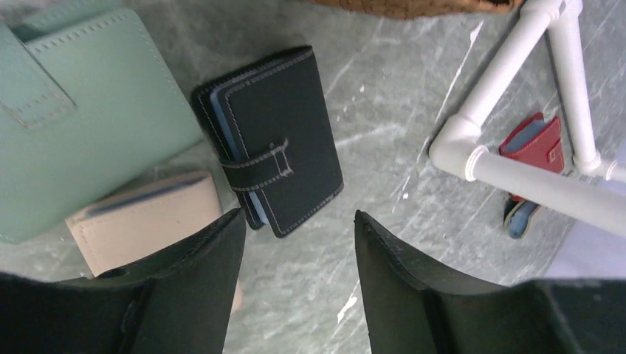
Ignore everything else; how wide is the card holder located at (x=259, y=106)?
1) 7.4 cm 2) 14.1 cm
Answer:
1)
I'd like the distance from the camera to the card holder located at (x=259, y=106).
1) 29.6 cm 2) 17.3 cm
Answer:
2)
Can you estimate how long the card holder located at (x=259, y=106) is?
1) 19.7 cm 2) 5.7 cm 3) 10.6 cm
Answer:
3)
